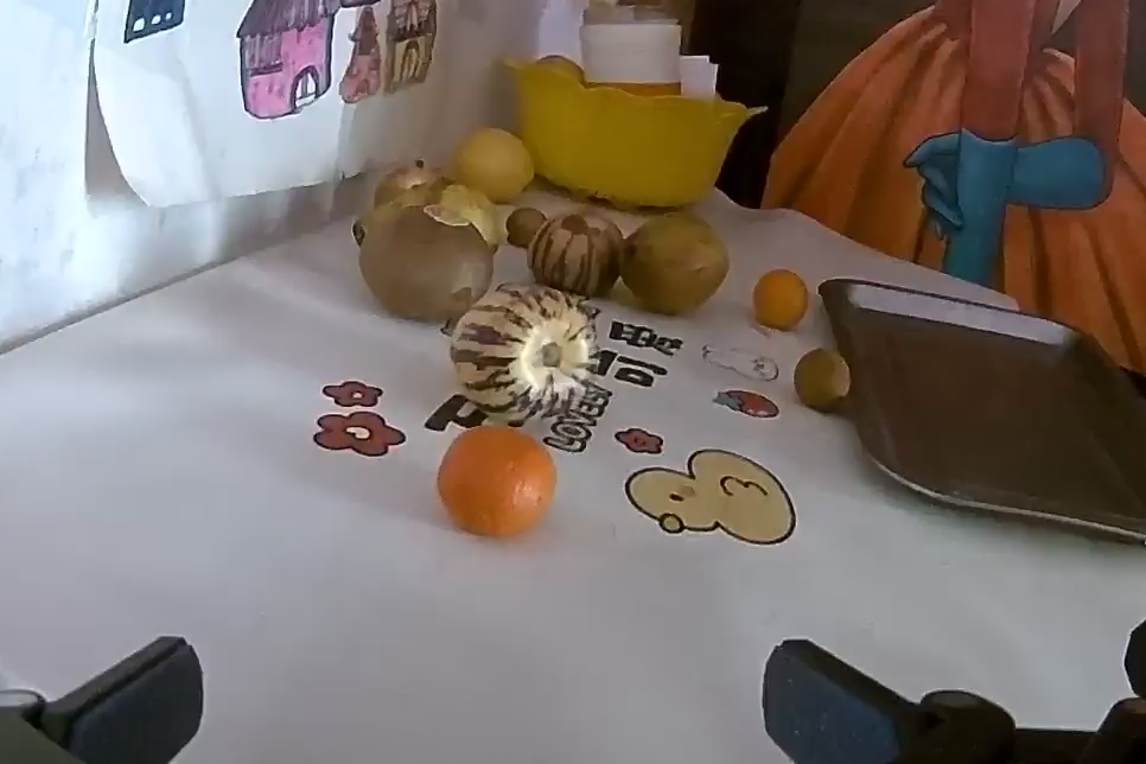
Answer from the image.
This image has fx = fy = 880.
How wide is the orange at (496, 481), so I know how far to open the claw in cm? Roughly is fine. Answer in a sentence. To grasp the orange at (496, 481), the gripper must open about 3 cm.
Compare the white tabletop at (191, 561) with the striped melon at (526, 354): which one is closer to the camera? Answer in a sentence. Comparing the white tabletop at (191, 561) and the striped melon at (526, 354), the smaller distance from the camera belongs to the white tabletop.
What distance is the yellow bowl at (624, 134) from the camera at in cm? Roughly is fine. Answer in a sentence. In this image, the depth of the yellow bowl at (624, 134) is roughly 63 cm.
